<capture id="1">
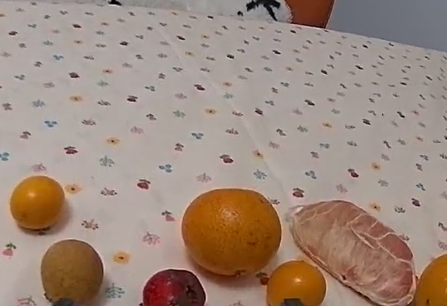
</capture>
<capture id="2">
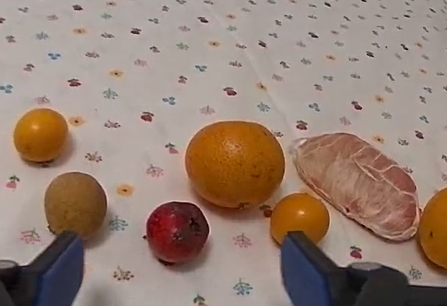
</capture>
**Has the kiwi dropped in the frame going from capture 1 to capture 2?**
no

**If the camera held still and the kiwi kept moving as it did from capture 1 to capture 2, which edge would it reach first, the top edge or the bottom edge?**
the top edge

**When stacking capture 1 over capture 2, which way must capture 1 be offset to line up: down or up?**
up

